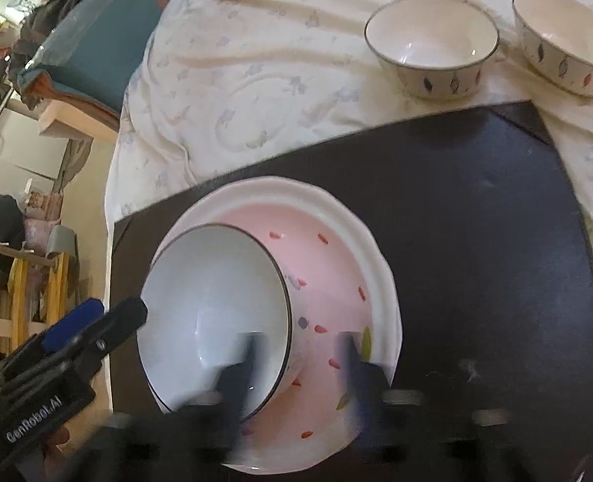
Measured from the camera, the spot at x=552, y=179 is 0.158 m away.
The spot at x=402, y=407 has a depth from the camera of 0.074 m.
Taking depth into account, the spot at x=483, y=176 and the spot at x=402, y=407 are 0.180 m apart.
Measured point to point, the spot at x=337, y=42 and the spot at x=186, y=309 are 0.305 m apart.
